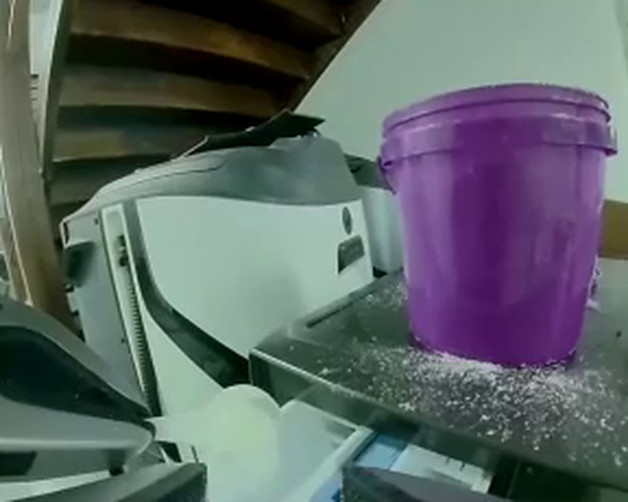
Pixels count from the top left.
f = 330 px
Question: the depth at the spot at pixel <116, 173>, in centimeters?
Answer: Roughly 151 centimeters.

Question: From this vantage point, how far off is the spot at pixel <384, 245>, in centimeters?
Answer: Looks like 116 centimeters.

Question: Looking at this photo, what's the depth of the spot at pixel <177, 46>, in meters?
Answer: 1.12 meters.

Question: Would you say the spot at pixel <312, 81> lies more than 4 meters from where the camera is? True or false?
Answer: false

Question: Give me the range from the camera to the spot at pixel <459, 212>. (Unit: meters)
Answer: Maybe 0.20 meters.

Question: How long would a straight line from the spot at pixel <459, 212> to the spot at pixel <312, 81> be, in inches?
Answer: approx 71 inches

